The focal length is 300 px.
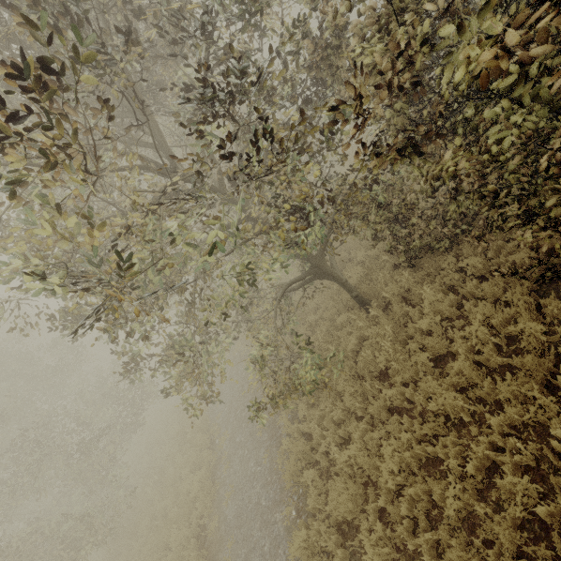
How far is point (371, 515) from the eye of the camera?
5.51 metres

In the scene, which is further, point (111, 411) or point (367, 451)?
point (111, 411)

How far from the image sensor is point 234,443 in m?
11.4

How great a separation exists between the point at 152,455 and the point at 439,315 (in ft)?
58.3

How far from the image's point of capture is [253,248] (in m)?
5.66

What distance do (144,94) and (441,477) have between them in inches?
385

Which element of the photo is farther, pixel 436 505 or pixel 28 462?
pixel 28 462

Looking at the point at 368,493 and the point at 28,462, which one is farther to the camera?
the point at 28,462

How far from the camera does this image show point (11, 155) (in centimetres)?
212

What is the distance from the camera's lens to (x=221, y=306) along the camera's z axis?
15.8 feet

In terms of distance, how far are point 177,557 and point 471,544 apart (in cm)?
977

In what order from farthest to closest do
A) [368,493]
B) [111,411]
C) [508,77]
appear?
[111,411]
[368,493]
[508,77]

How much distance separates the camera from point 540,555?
3.62 m

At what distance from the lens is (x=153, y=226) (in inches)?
165

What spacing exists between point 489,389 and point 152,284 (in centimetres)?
625

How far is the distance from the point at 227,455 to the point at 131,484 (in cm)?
1120

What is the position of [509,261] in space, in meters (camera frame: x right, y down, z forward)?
(4.90, -0.41, 6.29)

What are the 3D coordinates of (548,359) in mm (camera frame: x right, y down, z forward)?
(4183, 1234, 4609)

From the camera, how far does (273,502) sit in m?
7.97

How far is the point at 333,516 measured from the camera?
6047 millimetres

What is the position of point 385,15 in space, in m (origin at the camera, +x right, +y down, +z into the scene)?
(1.17, -2.96, 3.27)

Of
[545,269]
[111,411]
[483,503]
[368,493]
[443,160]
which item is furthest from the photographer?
[111,411]

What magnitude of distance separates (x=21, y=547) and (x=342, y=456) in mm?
12847
